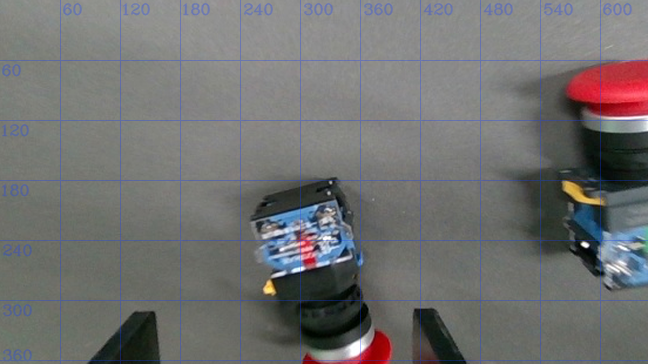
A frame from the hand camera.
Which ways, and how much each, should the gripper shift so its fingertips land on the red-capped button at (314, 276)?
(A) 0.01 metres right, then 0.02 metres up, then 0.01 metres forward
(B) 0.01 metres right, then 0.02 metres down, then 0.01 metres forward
A
